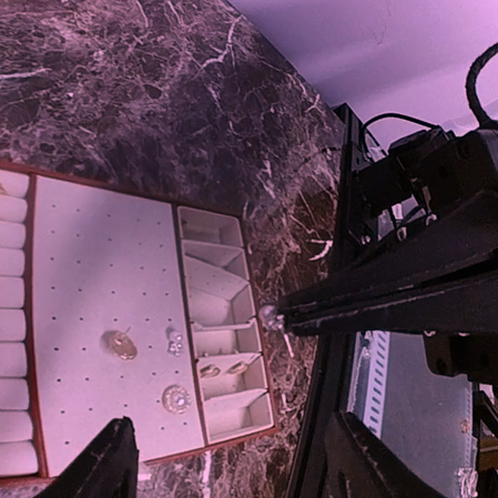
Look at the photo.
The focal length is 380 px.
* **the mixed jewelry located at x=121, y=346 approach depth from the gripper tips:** 2.9 inches
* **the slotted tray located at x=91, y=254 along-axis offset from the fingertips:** 4.1 inches
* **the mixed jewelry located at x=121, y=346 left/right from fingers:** Left: 2.1 inches
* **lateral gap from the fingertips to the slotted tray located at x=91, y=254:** Left: 2.8 inches
